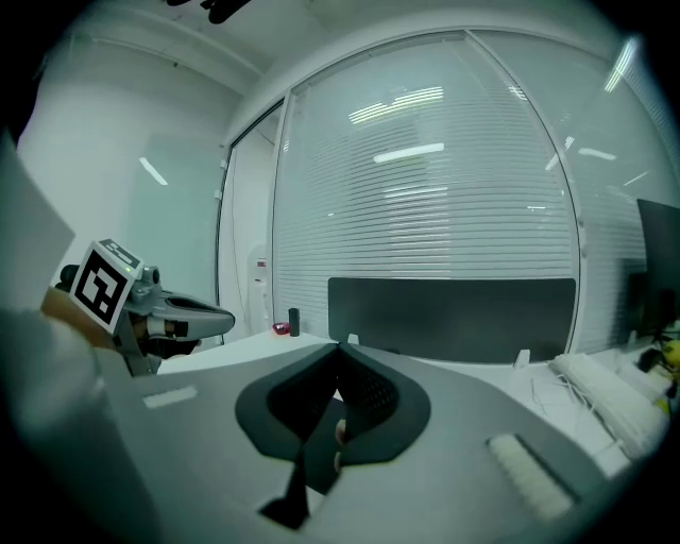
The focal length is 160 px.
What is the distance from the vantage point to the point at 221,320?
0.160m

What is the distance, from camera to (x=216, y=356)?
408 millimetres

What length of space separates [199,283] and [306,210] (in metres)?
1.304

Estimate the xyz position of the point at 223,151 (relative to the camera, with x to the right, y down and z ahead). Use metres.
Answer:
(-1.214, -1.185, 1.257)

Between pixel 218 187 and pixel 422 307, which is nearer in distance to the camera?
pixel 422 307

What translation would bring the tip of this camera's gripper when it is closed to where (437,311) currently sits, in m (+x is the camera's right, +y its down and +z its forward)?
(0.275, 0.078, 0.288)

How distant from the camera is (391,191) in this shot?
1.631 feet

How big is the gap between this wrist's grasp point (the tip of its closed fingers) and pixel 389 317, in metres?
0.404

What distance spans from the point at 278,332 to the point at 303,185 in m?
0.675

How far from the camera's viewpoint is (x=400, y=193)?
48.2 cm

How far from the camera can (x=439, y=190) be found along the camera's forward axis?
1.378 feet

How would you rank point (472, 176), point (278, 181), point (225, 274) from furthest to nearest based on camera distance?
point (225, 274) > point (278, 181) > point (472, 176)

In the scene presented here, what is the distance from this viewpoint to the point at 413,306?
1.401 feet

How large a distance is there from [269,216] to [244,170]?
5.253 ft

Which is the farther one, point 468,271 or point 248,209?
point 248,209

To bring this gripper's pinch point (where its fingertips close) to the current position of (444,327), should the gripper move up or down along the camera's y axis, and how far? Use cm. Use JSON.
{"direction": "down", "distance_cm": 12.2}

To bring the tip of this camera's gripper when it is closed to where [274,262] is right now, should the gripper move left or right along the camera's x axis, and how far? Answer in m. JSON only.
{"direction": "left", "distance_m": 0.327}

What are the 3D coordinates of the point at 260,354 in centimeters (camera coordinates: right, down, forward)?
(-26.4, 30.2, 46.7)

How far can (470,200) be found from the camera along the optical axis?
1.229 feet

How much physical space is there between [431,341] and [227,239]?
2060 mm

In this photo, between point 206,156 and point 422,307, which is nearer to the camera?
point 422,307

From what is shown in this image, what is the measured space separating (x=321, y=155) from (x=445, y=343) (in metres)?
0.861

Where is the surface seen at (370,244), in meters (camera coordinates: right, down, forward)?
(0.103, -0.066, 0.535)

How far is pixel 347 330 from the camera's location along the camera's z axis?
21.08 inches

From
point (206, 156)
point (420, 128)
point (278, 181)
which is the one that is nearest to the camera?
point (420, 128)

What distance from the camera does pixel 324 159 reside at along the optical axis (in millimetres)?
642

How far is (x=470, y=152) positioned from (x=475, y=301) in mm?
452
